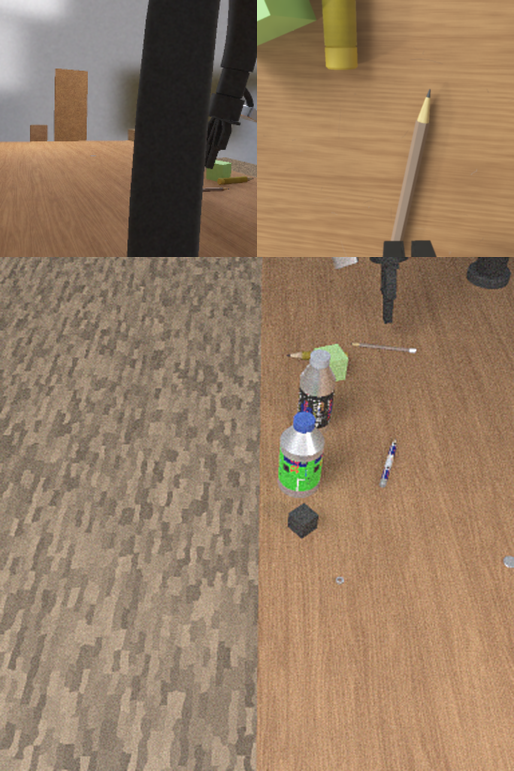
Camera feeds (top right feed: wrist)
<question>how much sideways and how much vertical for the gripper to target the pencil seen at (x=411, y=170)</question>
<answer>0.6 cm to the right / 2.3 cm up</answer>
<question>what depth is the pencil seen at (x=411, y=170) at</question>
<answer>16.9 cm</answer>
